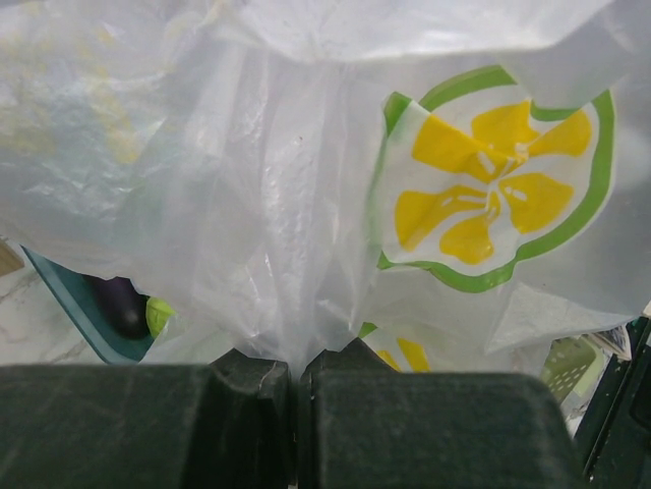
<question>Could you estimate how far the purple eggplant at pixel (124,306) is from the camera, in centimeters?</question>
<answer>44.0 cm.</answer>
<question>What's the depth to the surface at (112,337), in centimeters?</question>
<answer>41.7 cm.</answer>
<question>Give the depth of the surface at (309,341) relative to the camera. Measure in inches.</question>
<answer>3.6 in.</answer>
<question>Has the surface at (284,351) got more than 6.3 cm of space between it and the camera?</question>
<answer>Yep.</answer>
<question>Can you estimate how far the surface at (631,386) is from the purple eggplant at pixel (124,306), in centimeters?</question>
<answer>62.2 cm.</answer>
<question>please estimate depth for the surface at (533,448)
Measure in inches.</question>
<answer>1.1 in.</answer>
